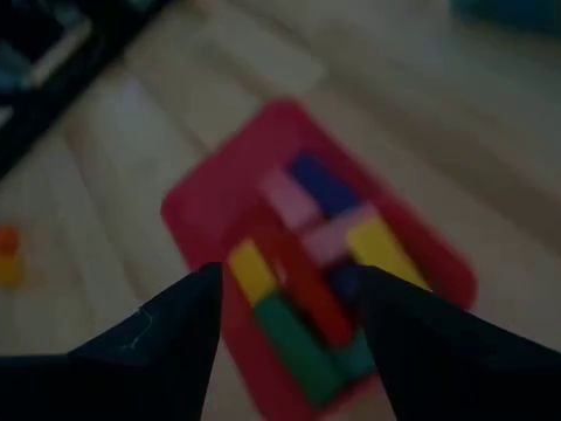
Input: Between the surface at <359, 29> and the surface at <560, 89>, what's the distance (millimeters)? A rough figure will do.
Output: approx. 172 millimeters
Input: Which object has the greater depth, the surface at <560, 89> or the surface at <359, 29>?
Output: the surface at <359, 29>
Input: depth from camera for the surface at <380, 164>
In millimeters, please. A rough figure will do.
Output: approx. 294 millimeters
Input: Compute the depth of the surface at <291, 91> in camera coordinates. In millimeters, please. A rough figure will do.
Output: approx. 362 millimeters
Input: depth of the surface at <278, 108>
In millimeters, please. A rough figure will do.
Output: approx. 273 millimeters
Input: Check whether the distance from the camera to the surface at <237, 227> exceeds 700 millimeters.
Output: no
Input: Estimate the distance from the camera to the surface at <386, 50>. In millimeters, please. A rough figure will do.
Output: approx. 337 millimeters
